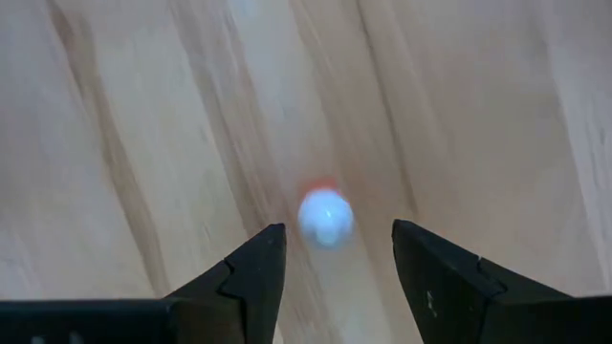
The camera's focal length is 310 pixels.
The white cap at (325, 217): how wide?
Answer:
0.02 meters
